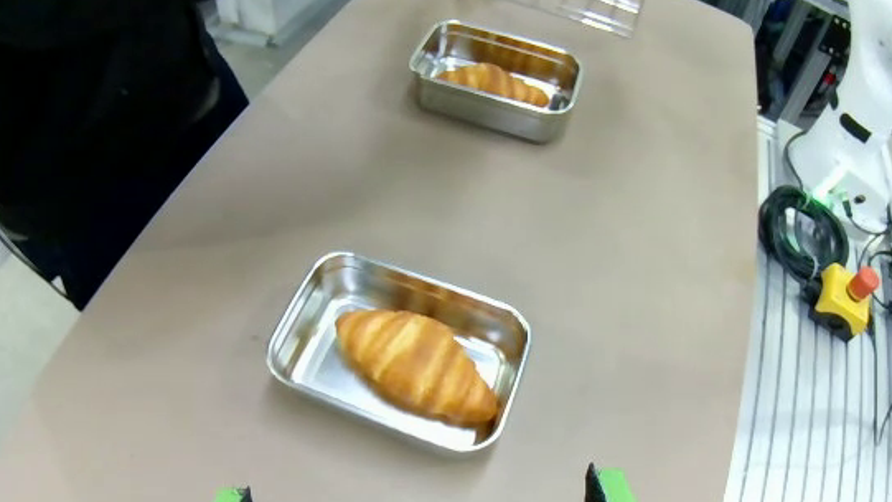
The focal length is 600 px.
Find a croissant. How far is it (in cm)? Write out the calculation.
Location: (404, 354)
Endpoints: (367, 311), (472, 425)
Apparent size = sqrt((472 - 367)**2 + (425 - 311)**2) = 155 px
Actual size ~ 12.4 cm
Distance = focal length * actual size / apparent size = 600 * 12.4 / 155 = 48.0 cm
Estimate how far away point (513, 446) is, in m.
0.47
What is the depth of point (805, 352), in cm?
68.4
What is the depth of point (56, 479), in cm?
43.0
